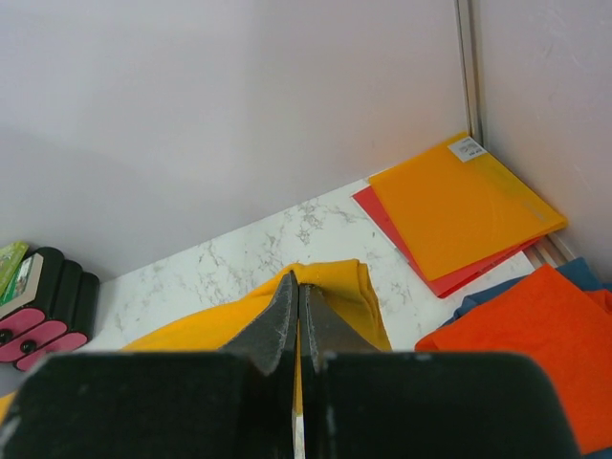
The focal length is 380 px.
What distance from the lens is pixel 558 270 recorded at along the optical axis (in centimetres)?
54.0

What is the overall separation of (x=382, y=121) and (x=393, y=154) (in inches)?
3.62

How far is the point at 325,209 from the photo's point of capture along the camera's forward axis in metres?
0.862

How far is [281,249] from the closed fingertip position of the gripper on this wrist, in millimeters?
694

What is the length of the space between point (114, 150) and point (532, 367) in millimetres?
847

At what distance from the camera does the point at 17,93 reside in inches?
25.76

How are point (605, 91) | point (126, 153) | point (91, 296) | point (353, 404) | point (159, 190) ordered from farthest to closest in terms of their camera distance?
point (91, 296), point (159, 190), point (126, 153), point (605, 91), point (353, 404)

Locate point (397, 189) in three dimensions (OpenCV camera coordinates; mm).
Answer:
(197, -86, 790)

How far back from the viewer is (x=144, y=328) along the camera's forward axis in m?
0.856

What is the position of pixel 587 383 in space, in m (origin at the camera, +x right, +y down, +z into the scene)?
(0.328, 0.178, 0.429)

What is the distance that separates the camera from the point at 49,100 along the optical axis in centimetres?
67.0

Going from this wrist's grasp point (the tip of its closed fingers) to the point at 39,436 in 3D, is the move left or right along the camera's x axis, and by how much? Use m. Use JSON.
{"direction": "left", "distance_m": 0.019}

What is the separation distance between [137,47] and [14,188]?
1.420 feet

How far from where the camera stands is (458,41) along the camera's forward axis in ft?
2.234

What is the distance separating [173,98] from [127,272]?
0.535m

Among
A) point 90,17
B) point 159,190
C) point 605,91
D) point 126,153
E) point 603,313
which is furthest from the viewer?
point 159,190

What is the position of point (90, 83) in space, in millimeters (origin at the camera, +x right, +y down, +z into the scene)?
(-381, -262, 659)

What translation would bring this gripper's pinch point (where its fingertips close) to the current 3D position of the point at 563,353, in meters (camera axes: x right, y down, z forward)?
(0.322, 0.131, 0.306)

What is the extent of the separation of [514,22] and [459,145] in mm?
294

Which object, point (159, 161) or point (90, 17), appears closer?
point (90, 17)

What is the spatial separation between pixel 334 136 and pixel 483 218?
1.110ft

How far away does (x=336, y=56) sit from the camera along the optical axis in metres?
0.676

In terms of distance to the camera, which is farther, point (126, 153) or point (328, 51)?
point (126, 153)

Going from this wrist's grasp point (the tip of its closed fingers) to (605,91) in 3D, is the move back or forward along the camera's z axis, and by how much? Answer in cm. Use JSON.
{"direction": "forward", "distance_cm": 26.3}

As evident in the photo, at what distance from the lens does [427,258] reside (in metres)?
0.654

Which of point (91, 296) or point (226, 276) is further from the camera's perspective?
point (91, 296)

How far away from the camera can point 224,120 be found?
73.8 centimetres
